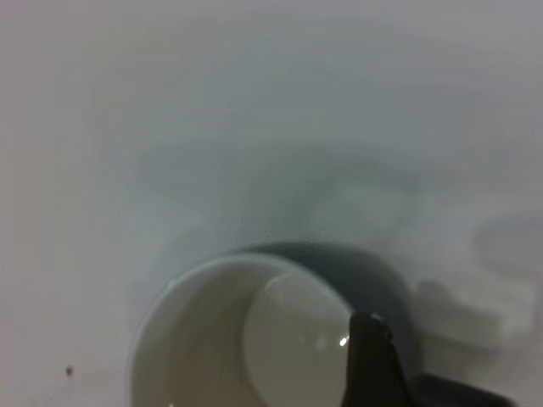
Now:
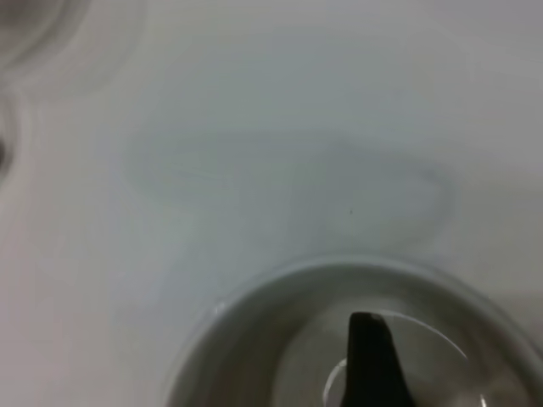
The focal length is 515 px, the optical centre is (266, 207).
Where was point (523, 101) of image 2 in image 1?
[51, 63]
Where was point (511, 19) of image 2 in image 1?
[37, 14]
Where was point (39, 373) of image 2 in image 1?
out of view
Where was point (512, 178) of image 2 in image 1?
[54, 112]
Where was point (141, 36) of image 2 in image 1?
out of view
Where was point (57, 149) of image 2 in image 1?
out of view
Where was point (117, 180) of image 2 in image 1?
out of view
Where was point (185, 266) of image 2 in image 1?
out of view
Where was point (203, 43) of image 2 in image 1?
out of view
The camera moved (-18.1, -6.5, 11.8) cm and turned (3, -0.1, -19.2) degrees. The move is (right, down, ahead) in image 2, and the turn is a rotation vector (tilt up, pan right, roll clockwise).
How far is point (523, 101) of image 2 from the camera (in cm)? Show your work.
Same point in image 1: (51, 63)
Lens distortion: small
With the camera's turn undone = (51, 63) rotated by (-3, 0.1, 19.2) degrees = (109, 30)
Shift in x = 109 − 523 = -414 px
Pixels from centre = 109 − 266 = -157 px
Depth = (focal length × move right − pixels from centre × move ahead) ÷ shift = (515 × (-18.1) − (-157) × 11.8) ÷ (-414) = (-9321.5 − (-1852.6)) ÷ (-414) = -7468.9 ÷ (-414) = 18.0 cm
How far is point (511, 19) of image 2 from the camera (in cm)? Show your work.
Same point in image 1: (37, 14)
Lens distortion: small
With the camera's turn undone = (37, 14) rotated by (-3, 0.1, 19.2) degrees = (113, -19)
Shift in x = 113 − 511 = -398 px
Pixels from centre = 113 − 266 = -153 px
Depth = (focal length × move right − pixels from centre × move ahead) ÷ shift = (515 × (-18.1) − (-153) × 11.8) ÷ (-398) = (-9321.5 − (-1805.4)) ÷ (-398) = -7516.1 ÷ (-398) = 18.9 cm
